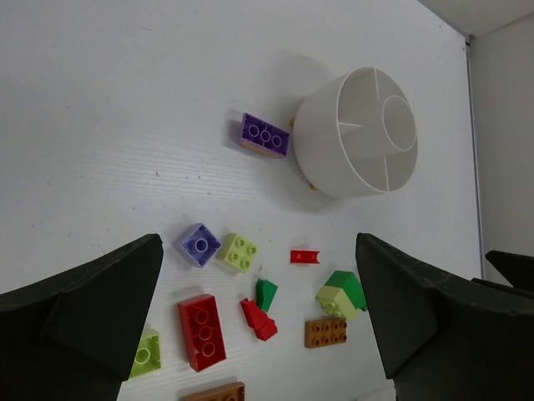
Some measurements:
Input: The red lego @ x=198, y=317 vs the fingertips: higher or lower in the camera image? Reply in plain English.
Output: The red lego @ x=198, y=317 is lower in the camera image.
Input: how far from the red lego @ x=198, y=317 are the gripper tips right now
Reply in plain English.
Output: The gap is 19.8 centimetres.
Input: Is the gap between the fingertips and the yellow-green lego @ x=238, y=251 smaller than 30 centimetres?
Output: yes
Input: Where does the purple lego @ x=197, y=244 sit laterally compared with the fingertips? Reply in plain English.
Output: It comes to 6.6 centimetres left.
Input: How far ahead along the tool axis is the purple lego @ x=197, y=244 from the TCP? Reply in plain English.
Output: 9.4 centimetres or so.
